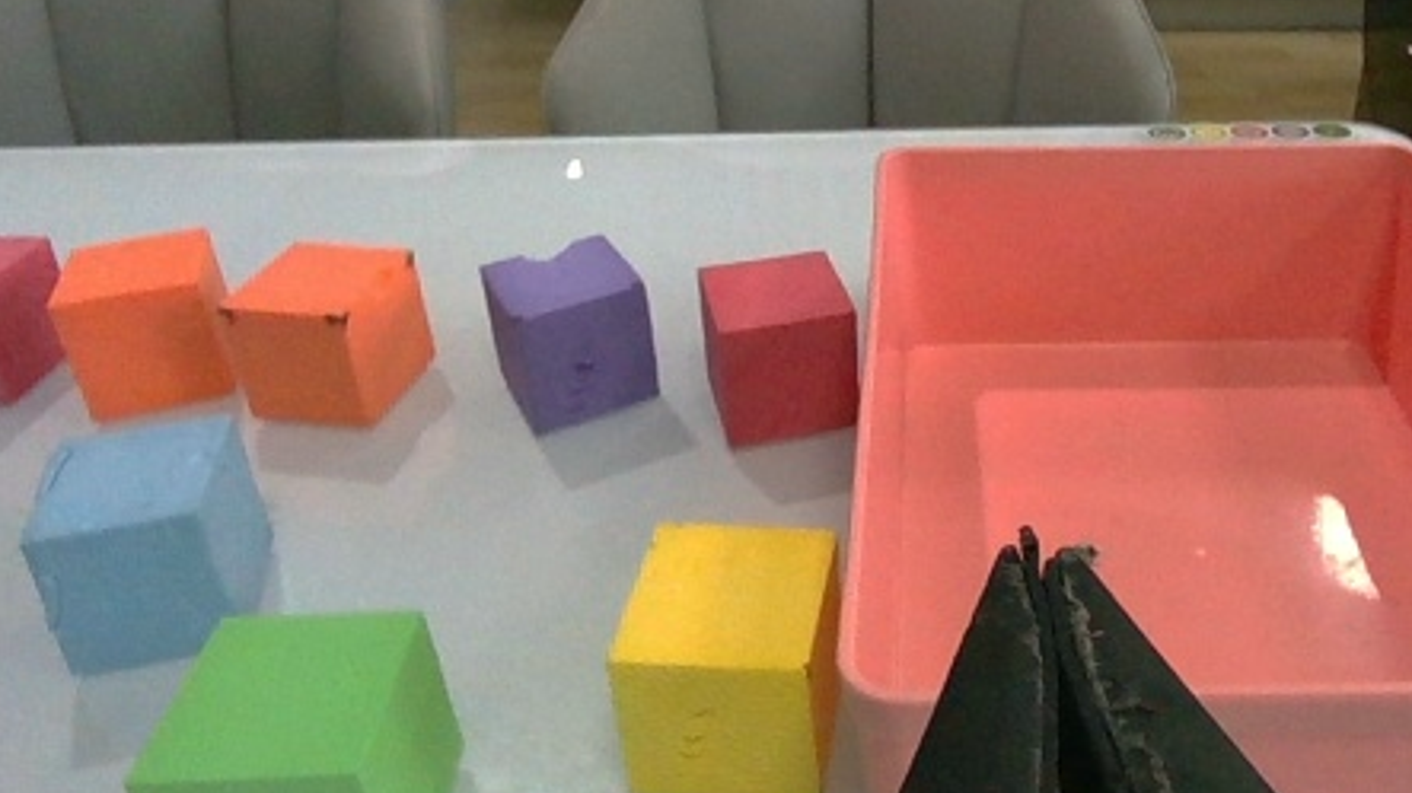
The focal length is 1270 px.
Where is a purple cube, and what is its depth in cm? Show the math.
Location: (572, 320)
Edge pixels: (554, 260), (596, 417)
Apparent span = √((596 − 554)² + (417 − 260)²) = 163 px
True span ≈ 7.4 cm
Distance from the camera = focal length × true span / apparent span = 1270 × 7.4 / 163 = 57.7 cm
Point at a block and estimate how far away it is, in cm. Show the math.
Location: (301, 759)
Edge pixels: (128, 774), (456, 764)
Apparent span = √((456 − 128)² + (774 − 764)²) = 328 px
True span ≈ 9.3 cm
Distance from the camera = focal length × true span / apparent span = 1270 × 9.3 / 328 = 36.0 cm
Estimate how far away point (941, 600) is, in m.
0.475
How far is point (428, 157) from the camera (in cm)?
85.1
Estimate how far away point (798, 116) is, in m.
1.072
